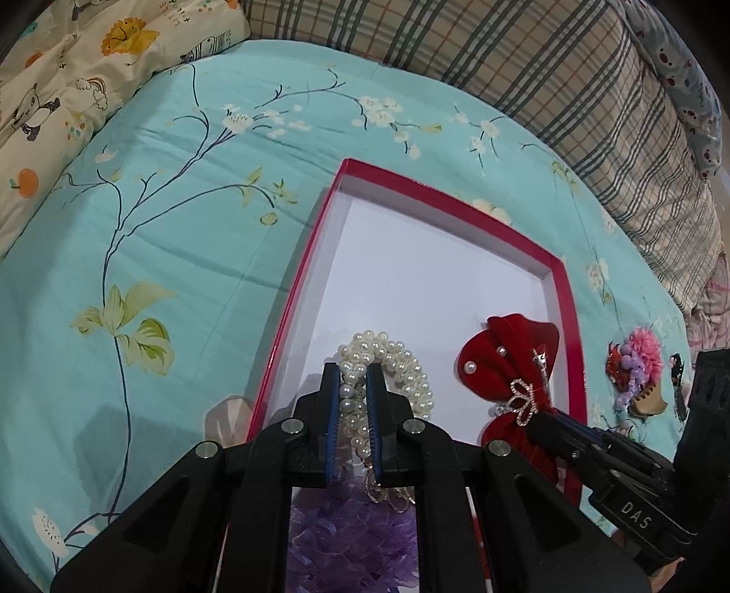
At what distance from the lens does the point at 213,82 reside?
0.609 feet

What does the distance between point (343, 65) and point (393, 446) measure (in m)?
0.343

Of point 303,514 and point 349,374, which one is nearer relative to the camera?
point 303,514

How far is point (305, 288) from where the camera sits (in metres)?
0.149

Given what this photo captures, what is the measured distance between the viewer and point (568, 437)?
10.3 cm

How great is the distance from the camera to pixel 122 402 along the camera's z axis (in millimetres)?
96

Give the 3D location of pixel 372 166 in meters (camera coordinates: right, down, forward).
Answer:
(0.014, -0.088, 0.173)

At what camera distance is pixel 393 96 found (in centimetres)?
23.3

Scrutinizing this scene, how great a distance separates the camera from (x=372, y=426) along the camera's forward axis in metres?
0.081

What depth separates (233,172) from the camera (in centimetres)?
16.9

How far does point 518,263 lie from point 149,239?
27.6 centimetres

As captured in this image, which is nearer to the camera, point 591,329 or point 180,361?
point 180,361

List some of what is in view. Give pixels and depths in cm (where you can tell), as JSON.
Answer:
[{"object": "red velvet bow hair clip", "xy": [507, 347], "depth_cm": 15.9}, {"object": "shallow red-rimmed box", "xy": [566, 292], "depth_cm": 19.1}, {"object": "purple mesh flower", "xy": [347, 538]}, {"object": "pearl bracelet", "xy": [402, 361]}, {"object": "plaid pillow", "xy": [570, 78]}]

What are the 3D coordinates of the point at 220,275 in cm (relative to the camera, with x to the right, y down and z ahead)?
(-7.0, -1.2, 13.9)

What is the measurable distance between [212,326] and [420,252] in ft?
0.450

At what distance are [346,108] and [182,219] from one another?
0.556ft

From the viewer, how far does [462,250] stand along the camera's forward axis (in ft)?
0.657
